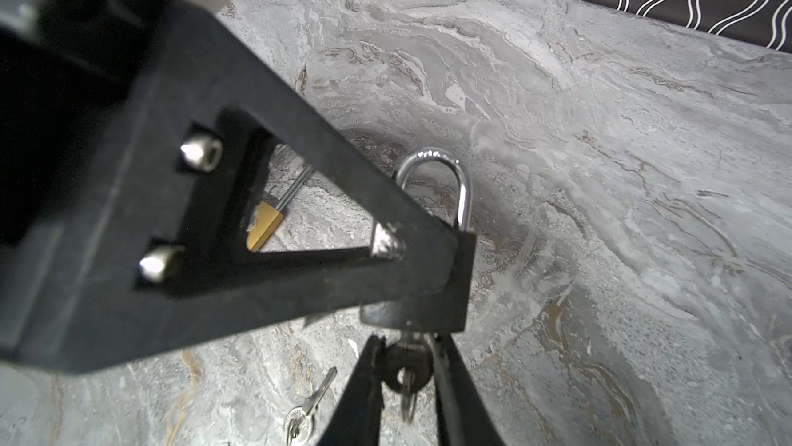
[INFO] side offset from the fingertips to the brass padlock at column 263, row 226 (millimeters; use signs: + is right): -120
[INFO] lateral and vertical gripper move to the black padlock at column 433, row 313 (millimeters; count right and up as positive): [+8, +17]
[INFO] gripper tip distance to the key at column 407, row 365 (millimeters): 6
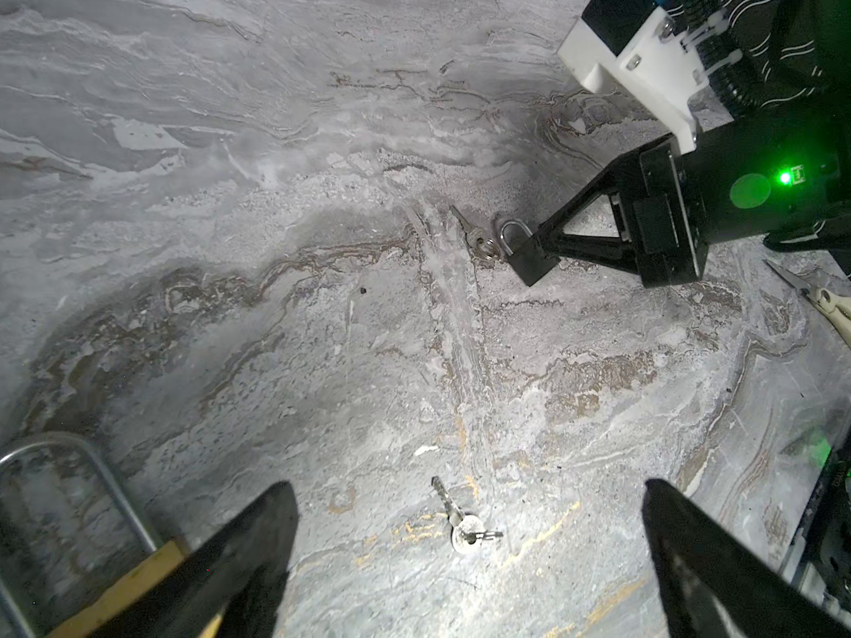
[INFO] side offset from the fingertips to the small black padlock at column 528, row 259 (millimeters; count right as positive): +49
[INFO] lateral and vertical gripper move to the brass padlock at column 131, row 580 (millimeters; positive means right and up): [-140, -76]
